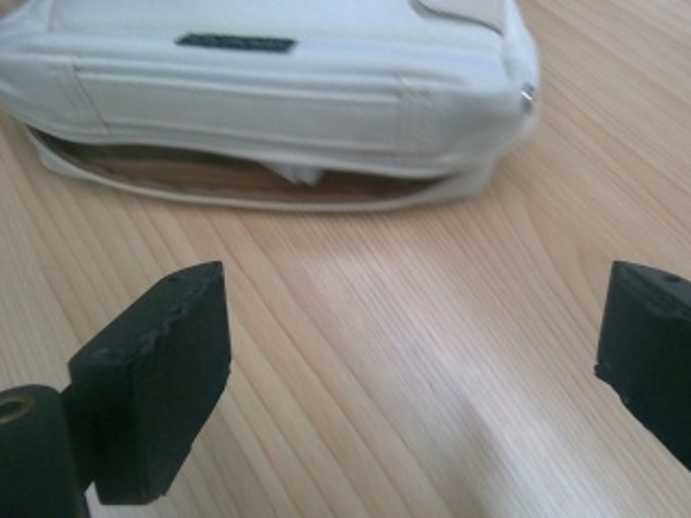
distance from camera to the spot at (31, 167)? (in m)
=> approx. 0.219m
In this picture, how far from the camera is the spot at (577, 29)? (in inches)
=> approx. 9.6in
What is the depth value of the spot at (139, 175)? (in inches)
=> approx. 8.2in
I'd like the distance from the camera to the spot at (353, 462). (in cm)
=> approx. 15.2cm
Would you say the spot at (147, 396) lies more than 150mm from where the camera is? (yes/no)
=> no
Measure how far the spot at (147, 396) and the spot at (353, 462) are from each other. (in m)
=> approx. 0.101m
